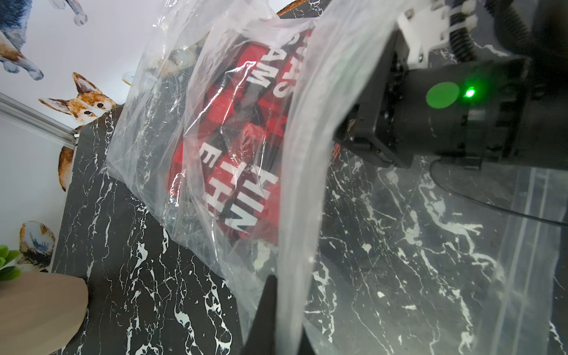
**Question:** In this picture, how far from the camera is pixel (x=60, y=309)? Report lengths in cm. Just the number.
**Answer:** 31.5

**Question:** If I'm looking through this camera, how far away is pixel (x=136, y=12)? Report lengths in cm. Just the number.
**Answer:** 42.5

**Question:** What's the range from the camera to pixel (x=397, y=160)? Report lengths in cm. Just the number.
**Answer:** 14.9

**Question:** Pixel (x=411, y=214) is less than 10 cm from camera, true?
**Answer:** no

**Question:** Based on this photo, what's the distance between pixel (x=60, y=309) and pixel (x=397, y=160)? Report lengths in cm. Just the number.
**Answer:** 51.3

